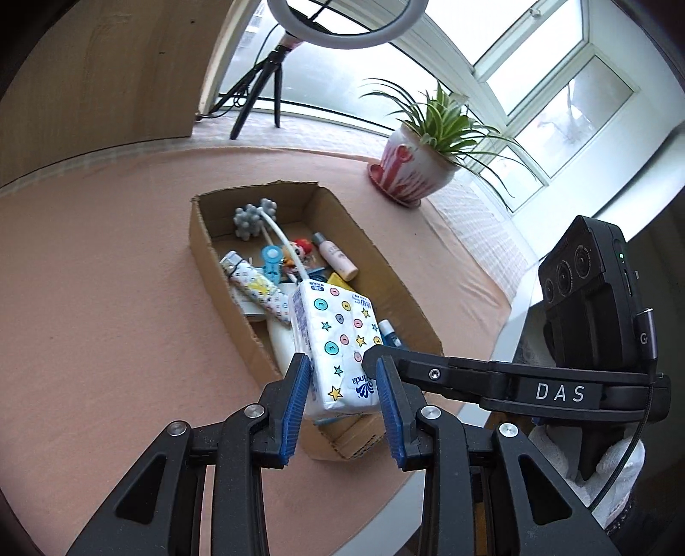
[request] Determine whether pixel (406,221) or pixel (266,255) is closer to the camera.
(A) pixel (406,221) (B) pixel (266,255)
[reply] (B) pixel (266,255)
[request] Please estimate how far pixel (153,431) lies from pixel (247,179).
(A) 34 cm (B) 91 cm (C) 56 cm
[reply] (A) 34 cm
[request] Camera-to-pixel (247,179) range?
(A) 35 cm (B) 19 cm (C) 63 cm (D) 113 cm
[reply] (A) 35 cm
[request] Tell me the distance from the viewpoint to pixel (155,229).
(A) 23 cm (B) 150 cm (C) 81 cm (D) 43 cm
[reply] (A) 23 cm
